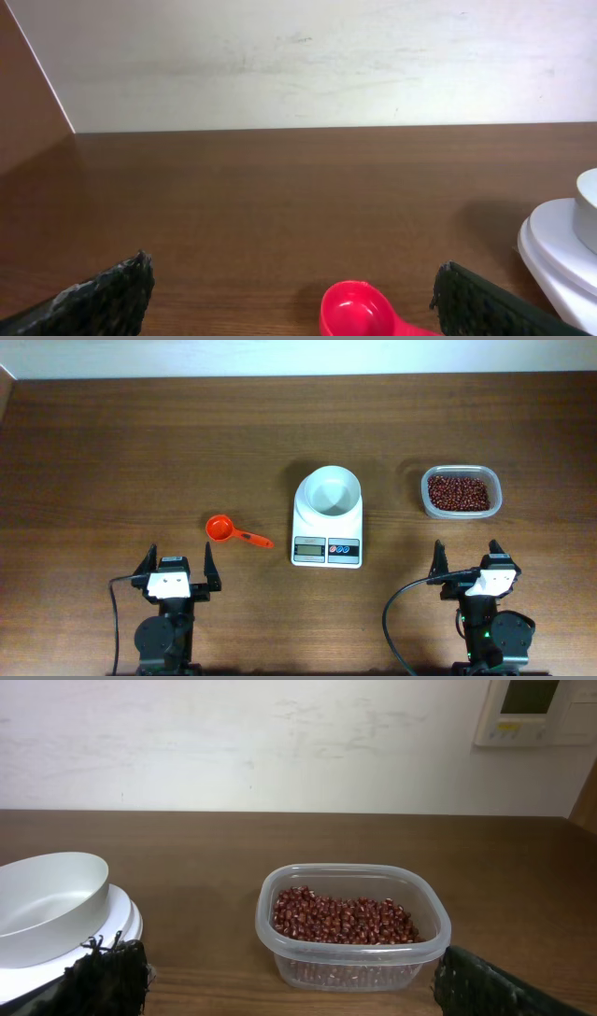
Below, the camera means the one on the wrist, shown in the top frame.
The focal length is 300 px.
1. Distance, the wooden side panel at (22, 103) to the orange-red scoop at (359, 309) (cm)? Return JSON.
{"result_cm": 70.2}
2. I'm trying to tell which is farther from the camera, the orange-red scoop at (359, 309) or the spot at (229, 18). Return JSON.
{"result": "spot at (229, 18)"}
3. the camera and the spot at (22, 126) less than 90 cm apart? Return JSON.
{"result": true}
4. Which is nearer to the camera, would you say: the spot at (542, 195) or the wooden side panel at (22, 103)? Return JSON.
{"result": "spot at (542, 195)"}
5. I'd like to know how much farther the spot at (464, 96) is than the spot at (208, 238) from where the camera is. Give it in cm. Return JSON.
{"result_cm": 22.5}
6. How far would I have to move to get from the spot at (229, 18) to the spot at (118, 74) in a straight line (cm)? Return JSON.
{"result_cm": 26.1}
7. What is the depth value of the spot at (118, 74) (cm)? Return JSON.
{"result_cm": 61.0}
8. So is the spot at (571, 221) further from the camera than 10 cm, would you say? Return JSON.
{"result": true}
